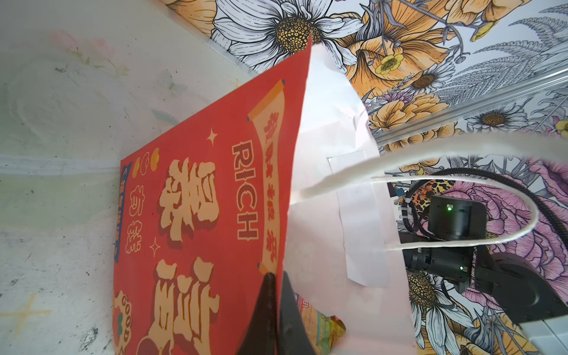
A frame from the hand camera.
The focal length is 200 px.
Operator: Compute the depth of the point at [222, 108] in camera coordinates. Give it in centimeters.
Robot: 12.6 cm
Operator: What distance separates the point at [73, 329] from the camera? Give it in centimeters.
Robot: 20.4 cm
Operator: Which of the point at [148, 232] and the point at [178, 12] is at the front, depth-wise?
Robot: the point at [148, 232]
Operator: How far away does the point at [287, 127] sit from the point where this was shot? Give it in centimeters.
Robot: 8.7 cm
